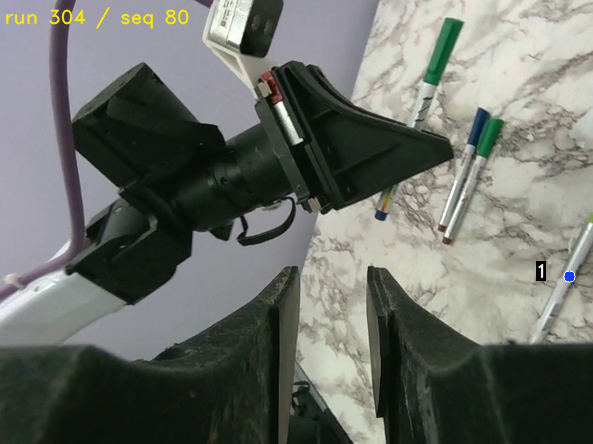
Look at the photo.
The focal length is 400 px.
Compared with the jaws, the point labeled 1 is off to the right.
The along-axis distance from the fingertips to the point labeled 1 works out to 8.0 centimeters.
